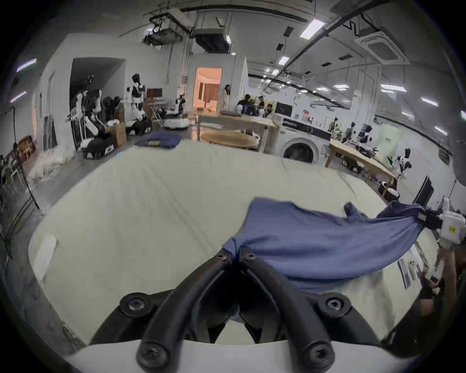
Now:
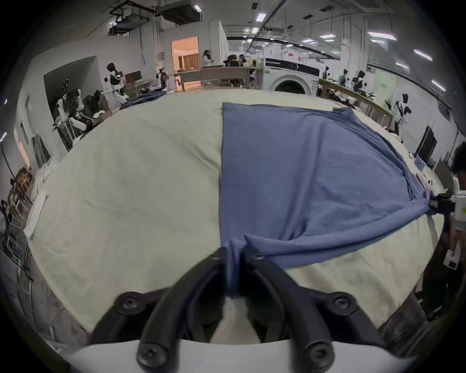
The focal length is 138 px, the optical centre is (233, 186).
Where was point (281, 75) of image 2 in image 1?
[295, 137]
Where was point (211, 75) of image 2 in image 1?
[227, 122]
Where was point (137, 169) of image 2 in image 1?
[165, 280]
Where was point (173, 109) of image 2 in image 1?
[190, 185]
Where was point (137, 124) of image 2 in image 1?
[154, 198]
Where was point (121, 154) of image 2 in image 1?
[143, 248]
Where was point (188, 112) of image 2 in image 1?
[205, 201]
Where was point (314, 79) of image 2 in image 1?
[325, 144]
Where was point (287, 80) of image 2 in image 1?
[299, 142]
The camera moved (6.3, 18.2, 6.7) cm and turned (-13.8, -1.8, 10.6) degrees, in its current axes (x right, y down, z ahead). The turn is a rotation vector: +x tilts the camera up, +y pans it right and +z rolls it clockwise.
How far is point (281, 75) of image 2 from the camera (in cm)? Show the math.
In image 1: (295, 137)
Lens distortion: too large to triangulate
Depth: about 97.4 cm
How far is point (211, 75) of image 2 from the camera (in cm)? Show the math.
In image 1: (227, 122)
Lens distortion: too large to triangulate
Depth: about 109.2 cm
